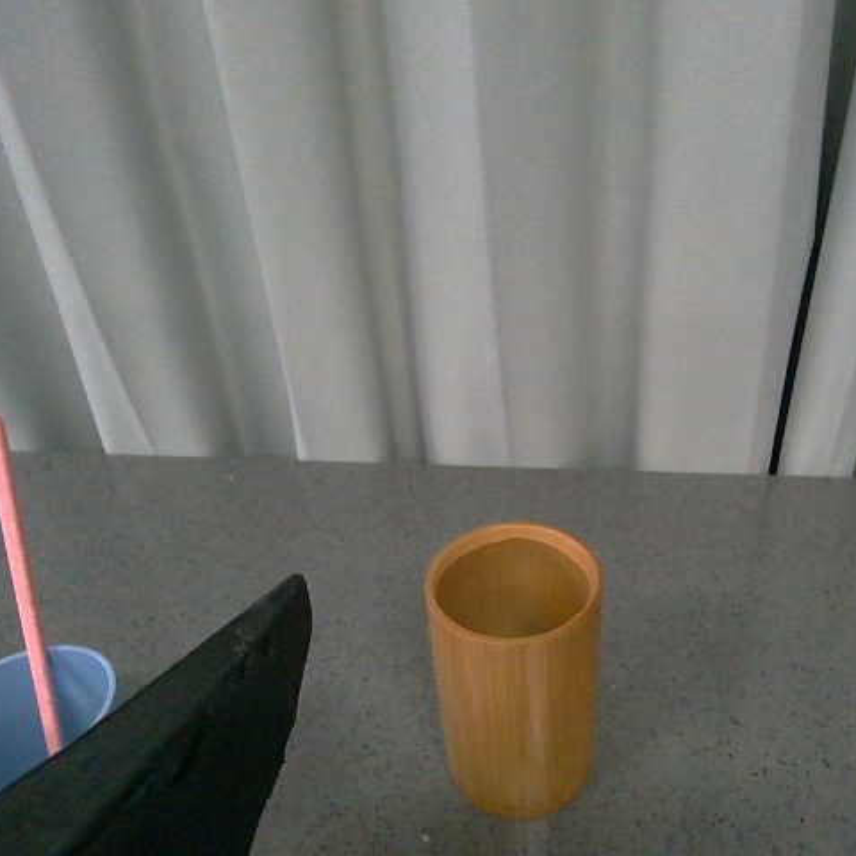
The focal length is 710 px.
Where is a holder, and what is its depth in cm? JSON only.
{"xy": [514, 669], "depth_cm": 29.8}
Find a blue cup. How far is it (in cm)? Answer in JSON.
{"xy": [31, 716], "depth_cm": 32.8}
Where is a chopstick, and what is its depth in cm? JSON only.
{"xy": [22, 578], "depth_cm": 31.4}
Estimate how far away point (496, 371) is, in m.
0.59
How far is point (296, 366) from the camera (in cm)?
60.7
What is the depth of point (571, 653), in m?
0.31
